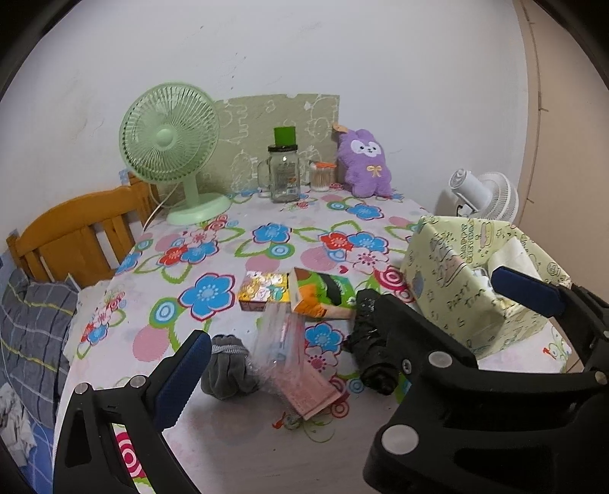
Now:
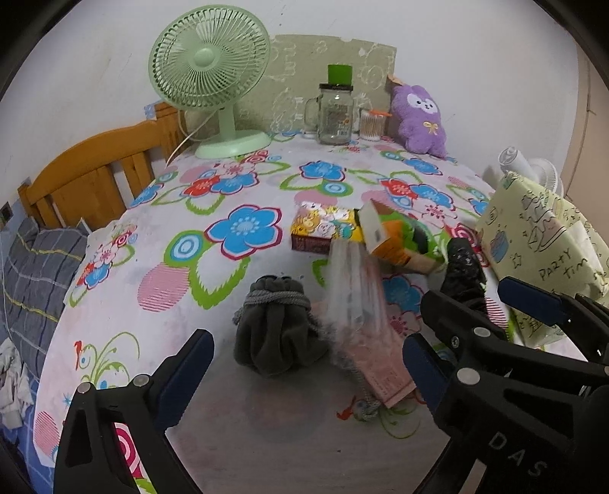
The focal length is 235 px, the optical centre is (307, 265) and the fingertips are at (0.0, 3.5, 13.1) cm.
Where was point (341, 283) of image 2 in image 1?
[265, 336]
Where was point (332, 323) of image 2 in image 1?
[254, 364]
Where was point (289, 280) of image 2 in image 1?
[231, 337]
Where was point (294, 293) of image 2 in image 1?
[234, 346]
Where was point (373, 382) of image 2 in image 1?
[293, 402]
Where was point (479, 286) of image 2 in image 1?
[380, 327]
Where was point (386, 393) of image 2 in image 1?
[303, 409]
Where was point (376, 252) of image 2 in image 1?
[296, 309]
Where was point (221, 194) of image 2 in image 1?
[189, 263]
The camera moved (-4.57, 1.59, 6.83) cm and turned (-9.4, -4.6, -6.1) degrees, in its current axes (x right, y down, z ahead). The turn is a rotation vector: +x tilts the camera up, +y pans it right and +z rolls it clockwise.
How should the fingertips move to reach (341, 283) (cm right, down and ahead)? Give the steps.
Same point in image 1: (265, 336)
Lens distortion: small
With the camera's turn undone = (265, 336) rotated by (9.4, 4.6, 6.1) degrees = (280, 291)
Parallax in x = 280 − 341 = -61 px
Pixels from centre = 280 − 307 = -27 px
Depth = (focal length × move right − pixels from centre × move ahead) / parallax = (235 × (-4.57) − (-27) × 6.83) / (-61) = (-1073.95 − (-184.41)) / (-61) = -889.54 / (-61) = 14.6 cm
Right of the camera = (x − centre x) × depth / focal length = (341 − 307) × 14.6 / 235 = 2.1 cm
Down from the camera = (y − centre y) × depth / focal length = (283 − 265) × 14.6 / 235 = 1.1 cm
Offset = (right, down, depth) − fingertips = (2.1, 1.1, 14.6) − (0.0, 3.5, 13.1) = (2.1, -2.4, 1.5) cm
Would closing now pinch that exact spot? no
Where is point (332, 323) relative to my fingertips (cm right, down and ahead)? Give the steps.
Same point in image 1: (254, 364)
Lens distortion: too large to triangulate
Estimated depth ≈ 11.3 cm
Right of the camera = (x − centre x) × depth / focal length = (332 − 307) × 11.3 / 235 = 1.2 cm
Down from the camera = (y − centre y) × depth / focal length = (323 − 265) × 11.3 / 235 = 2.8 cm
Offset = (right, down, depth) − fingertips = (1.2, 2.8, 11.3) − (0.0, 3.5, 13.1) = (1.2, -0.7, -1.8) cm
Would closing now pinch that exact spot? maybe
